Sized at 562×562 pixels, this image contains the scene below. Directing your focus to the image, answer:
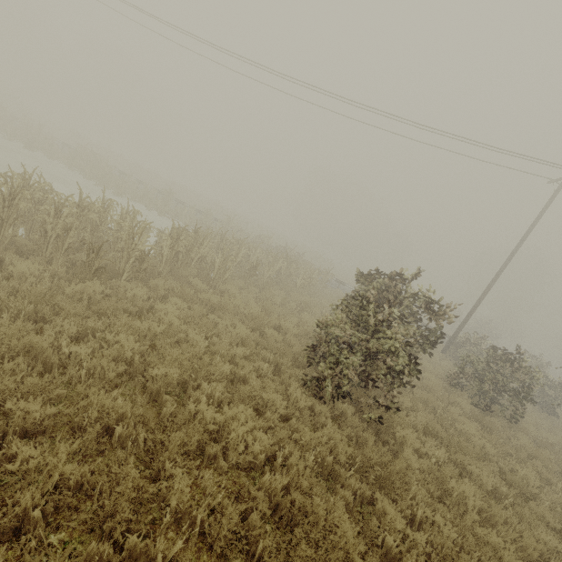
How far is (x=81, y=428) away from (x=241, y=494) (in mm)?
2220

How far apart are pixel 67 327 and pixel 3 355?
832 millimetres

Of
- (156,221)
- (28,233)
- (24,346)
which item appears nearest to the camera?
(24,346)

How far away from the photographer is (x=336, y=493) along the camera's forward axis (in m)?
4.41

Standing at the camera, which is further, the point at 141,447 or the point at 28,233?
the point at 28,233

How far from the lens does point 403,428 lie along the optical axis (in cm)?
657

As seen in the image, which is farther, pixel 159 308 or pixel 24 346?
pixel 159 308

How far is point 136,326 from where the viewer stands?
550 cm

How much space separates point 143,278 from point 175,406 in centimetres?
476

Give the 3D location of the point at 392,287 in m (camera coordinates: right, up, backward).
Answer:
(3.40, -0.21, -8.88)

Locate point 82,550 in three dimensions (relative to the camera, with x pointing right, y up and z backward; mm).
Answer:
(-1790, -2431, -2602)

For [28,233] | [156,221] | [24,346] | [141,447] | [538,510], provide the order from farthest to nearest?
[156,221]
[28,233]
[538,510]
[24,346]
[141,447]

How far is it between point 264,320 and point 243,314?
111cm

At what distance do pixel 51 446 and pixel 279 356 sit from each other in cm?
519

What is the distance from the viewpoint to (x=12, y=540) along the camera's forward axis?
2.52 m

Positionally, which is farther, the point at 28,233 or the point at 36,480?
the point at 28,233

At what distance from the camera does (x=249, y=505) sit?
11.3ft

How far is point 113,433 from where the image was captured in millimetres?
3865

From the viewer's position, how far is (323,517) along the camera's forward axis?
349cm
